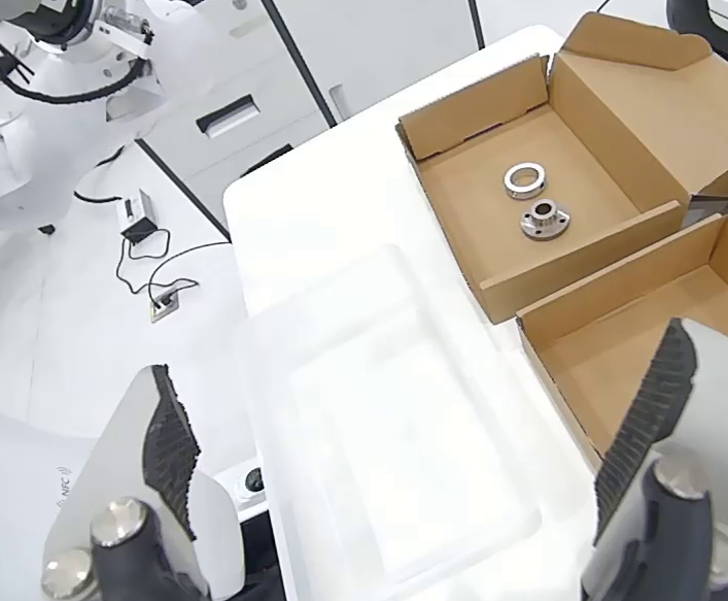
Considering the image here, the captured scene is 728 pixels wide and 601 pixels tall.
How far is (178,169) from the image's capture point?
118.0 centimetres

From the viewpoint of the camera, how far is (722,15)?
125.3 cm

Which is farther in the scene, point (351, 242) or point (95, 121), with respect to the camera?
point (351, 242)

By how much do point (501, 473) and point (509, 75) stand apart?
513mm

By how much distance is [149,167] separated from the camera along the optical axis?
262.8 cm

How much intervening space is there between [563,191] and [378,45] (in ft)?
2.113

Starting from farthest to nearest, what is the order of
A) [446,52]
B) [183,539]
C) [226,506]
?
1. [446,52]
2. [226,506]
3. [183,539]

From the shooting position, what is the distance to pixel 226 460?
146.1 cm

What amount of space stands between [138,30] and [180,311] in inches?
64.98

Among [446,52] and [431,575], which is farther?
[446,52]

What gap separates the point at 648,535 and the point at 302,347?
1.830 feet

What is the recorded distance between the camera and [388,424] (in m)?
0.504

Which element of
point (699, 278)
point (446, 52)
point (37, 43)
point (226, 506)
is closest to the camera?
point (37, 43)

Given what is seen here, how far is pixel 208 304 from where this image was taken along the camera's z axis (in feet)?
6.176

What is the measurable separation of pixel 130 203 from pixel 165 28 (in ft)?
7.067

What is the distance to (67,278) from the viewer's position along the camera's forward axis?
2368 mm

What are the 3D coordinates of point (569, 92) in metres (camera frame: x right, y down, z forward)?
(0.259, -0.269, 0.620)

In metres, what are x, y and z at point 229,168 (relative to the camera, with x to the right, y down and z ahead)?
(-0.311, -0.298, 1.204)

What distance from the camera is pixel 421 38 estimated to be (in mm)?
1054

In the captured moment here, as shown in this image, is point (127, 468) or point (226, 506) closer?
point (127, 468)

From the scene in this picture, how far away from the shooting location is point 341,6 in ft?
3.217

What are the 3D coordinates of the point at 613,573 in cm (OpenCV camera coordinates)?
(3.8, 4.3, 6.9)

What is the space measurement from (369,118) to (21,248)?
8.295 feet
